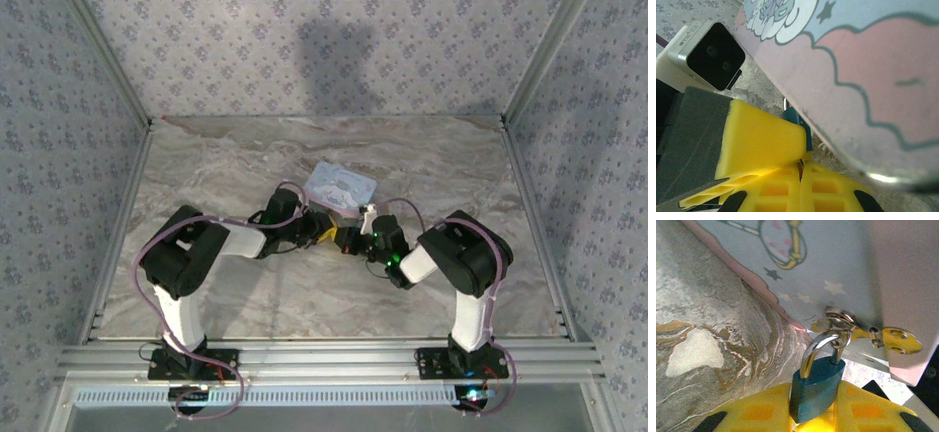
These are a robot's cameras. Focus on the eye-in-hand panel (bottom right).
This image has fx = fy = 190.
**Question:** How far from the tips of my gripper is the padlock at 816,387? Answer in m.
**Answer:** 0.023 metres

